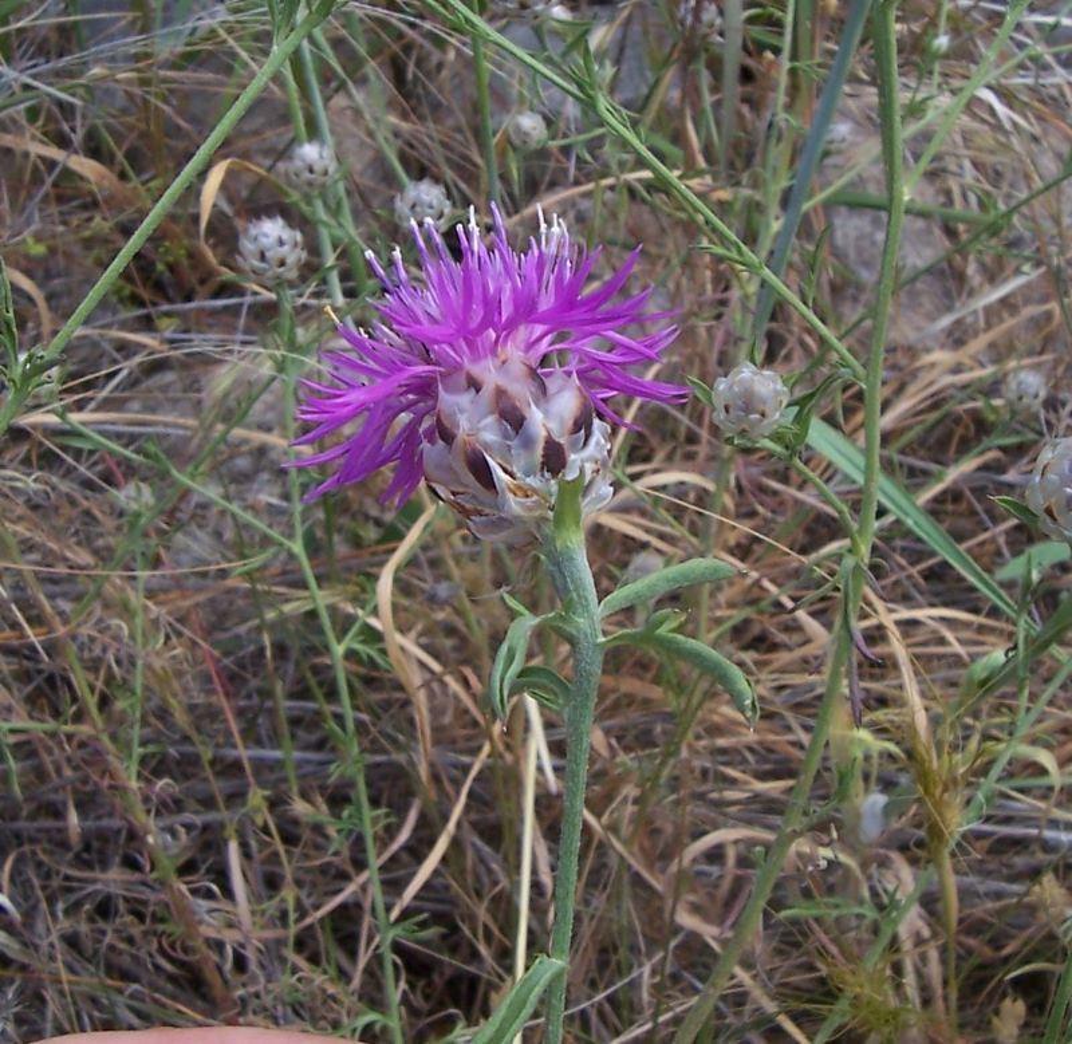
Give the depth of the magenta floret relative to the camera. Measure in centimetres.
21.2
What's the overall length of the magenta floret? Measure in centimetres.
3.8
